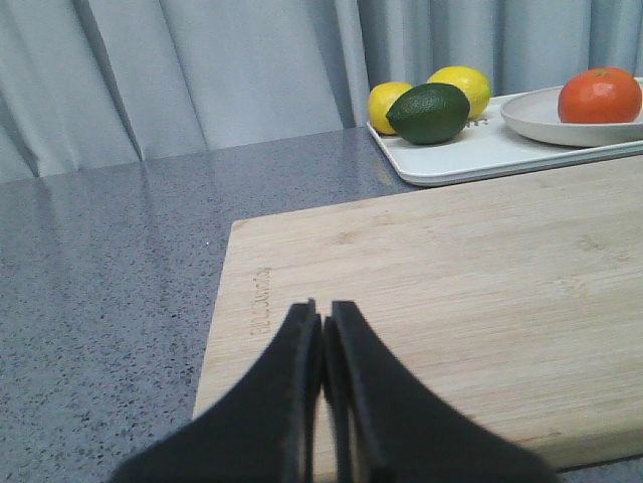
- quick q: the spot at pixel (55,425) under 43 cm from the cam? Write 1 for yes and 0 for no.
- 1
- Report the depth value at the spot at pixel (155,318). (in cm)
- Estimated at 29.8 cm.
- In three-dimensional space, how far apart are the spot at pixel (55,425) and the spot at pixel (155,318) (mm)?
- It comes to 82 mm.
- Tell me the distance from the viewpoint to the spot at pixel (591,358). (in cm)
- Roughly 19.5 cm from the viewpoint.
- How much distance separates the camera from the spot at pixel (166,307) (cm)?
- Maybe 30.9 cm.
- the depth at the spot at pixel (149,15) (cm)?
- 59.6 cm or so.
